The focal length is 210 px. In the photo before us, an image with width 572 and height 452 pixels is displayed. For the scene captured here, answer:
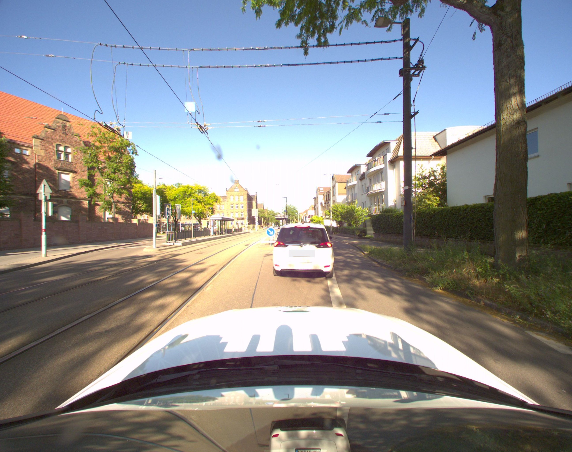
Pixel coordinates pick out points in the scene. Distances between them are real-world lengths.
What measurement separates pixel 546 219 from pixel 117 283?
12914 mm

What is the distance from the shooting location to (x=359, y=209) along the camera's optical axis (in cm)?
2906

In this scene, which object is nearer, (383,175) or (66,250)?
(66,250)

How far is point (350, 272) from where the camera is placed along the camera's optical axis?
714cm

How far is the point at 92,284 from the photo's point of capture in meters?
6.05

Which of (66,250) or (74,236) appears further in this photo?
(74,236)

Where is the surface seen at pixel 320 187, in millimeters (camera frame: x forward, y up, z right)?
(69266, 12044, 9754)

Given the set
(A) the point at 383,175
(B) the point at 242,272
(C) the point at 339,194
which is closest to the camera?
(B) the point at 242,272

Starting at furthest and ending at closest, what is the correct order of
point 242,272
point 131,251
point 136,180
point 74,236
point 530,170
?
1. point 136,180
2. point 74,236
3. point 131,251
4. point 530,170
5. point 242,272

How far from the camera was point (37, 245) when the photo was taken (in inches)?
636

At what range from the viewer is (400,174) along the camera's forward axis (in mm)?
23469

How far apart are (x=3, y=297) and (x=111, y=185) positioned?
32698mm

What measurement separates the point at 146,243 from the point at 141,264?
14.8 meters

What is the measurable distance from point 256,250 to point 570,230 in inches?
501

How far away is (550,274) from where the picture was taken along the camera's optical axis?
3.58m

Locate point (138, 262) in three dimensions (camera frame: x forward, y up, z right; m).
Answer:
(9.63, -1.70, -6.83)

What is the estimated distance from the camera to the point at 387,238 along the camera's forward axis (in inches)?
661

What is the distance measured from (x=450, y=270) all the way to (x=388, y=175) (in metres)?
21.6

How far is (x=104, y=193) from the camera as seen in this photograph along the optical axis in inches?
1292

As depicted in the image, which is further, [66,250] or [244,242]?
[244,242]

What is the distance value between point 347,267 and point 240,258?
5052 millimetres

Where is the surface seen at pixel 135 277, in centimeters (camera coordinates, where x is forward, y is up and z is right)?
(677, -163, -489)

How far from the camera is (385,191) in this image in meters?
25.4
